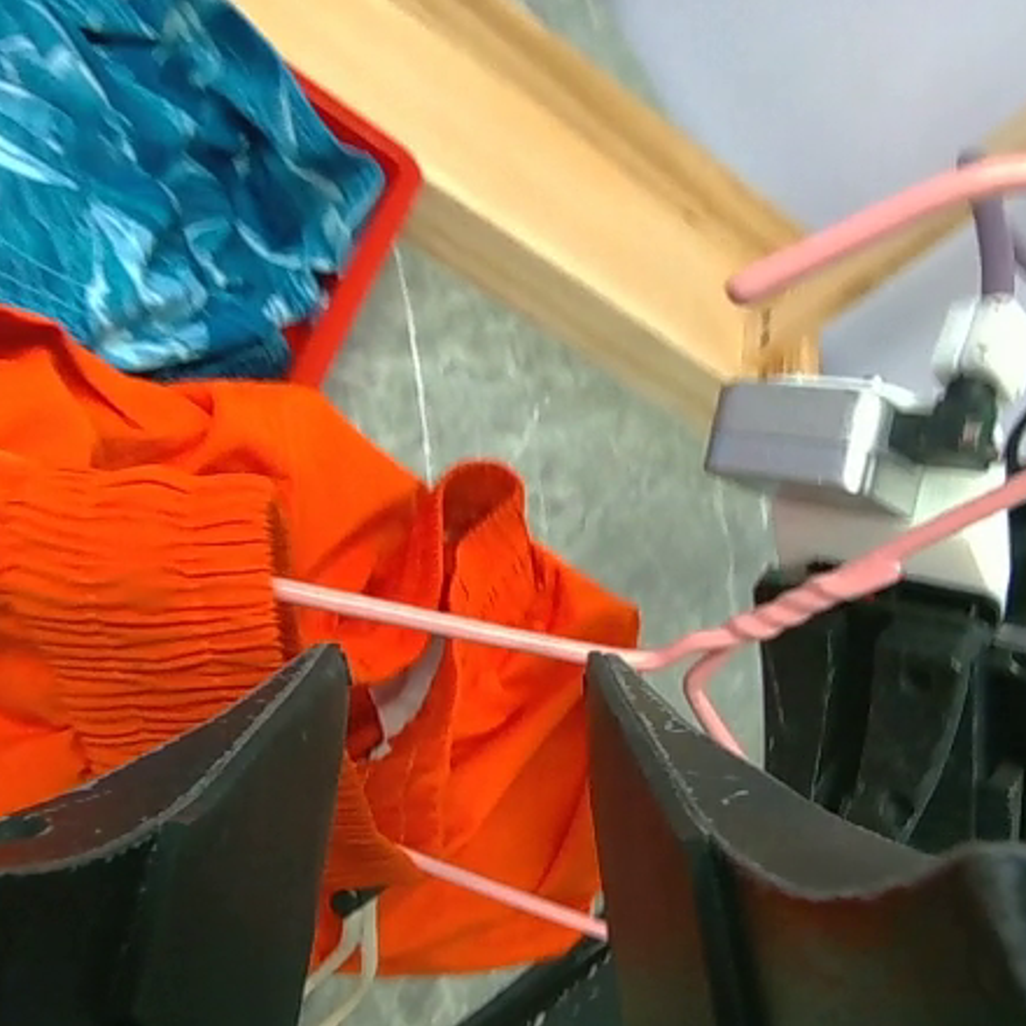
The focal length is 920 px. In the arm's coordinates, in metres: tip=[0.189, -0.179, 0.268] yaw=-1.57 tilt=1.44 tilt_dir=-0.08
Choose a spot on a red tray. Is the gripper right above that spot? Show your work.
Red tray: at (315, 339)
Going straight down, the gripper lands at: (108, 903)
Error right in the picture: about 0.016 m
Error up in the picture: about 0.221 m
Picture right, in the arm's axes = (cos(yaw), sin(yaw)) = (cos(-1.57), sin(-1.57)) = (0.001, -1.000)
Picture up, in the arm's axes = (-sin(yaw), cos(yaw)) = (1.000, 0.001)
Move = error right * picture right + error up * picture up = 0.016 * (0.001, -1.000) + 0.221 * (1.000, 0.001) = (0.221, -0.016) m
Target = tip + move = (0.189, -0.179) + (0.221, -0.016) = (0.410, -0.195) m
Distance to move = sqrt(0.221^2 + (-0.016)^2) = 0.222 m
Lined up (within 0.02 m)? 0.222 >= 0.02, so no
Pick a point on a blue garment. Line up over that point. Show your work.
Blue garment: at (103, 164)
Going straight down, the gripper lands at: (108, 903)
Error right in the picture: about -0.083 m
Error up in the picture: about 0.242 m
Picture right, in the arm's axes = (cos(yaw), sin(yaw)) = (cos(-1.57), sin(-1.57)) = (0.001, -1.000)
Picture up, in the arm's axes = (-sin(yaw), cos(yaw)) = (1.000, 0.001)
Move = error right * picture right + error up * picture up = -0.083 * (0.001, -1.000) + 0.242 * (1.000, 0.001) = (0.242, 0.083) m
Target = tip + move = (0.189, -0.179) + (0.242, 0.083) = (0.431, -0.096) m
Distance to move = sqrt(0.242^2 + 0.083^2) = 0.256 m
Lined up before the move (within 0.02 m)? 0.256 >= 0.02, so no
